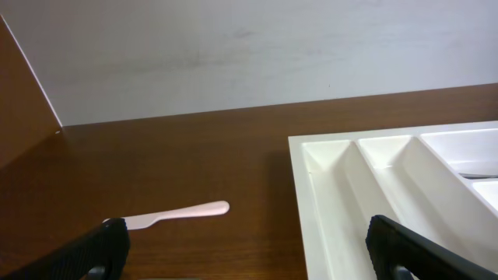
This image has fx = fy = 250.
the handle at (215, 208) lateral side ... Left.
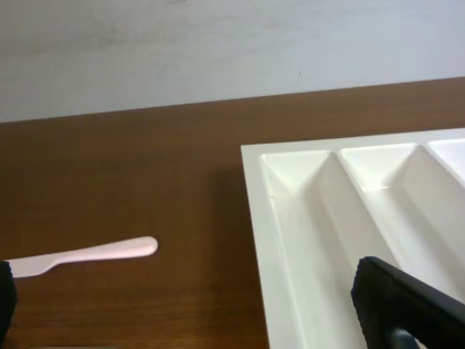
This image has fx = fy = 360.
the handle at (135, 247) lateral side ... Left.
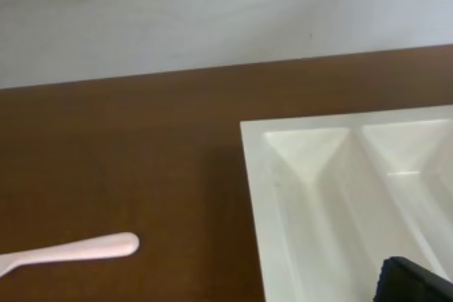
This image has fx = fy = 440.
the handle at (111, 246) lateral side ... Left.
